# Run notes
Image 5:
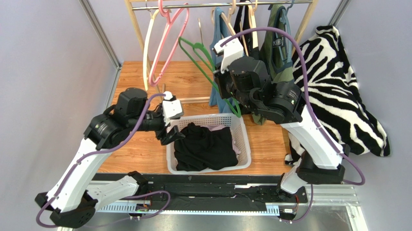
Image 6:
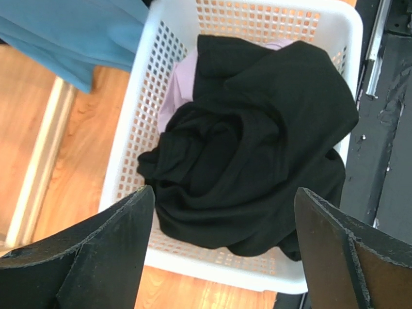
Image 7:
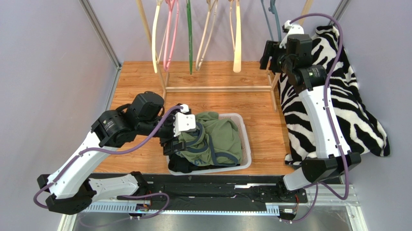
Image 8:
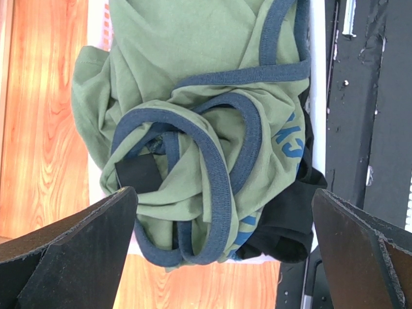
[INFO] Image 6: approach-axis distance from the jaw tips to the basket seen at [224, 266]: 0.048 m
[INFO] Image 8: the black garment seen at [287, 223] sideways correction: 0.059 m to the right
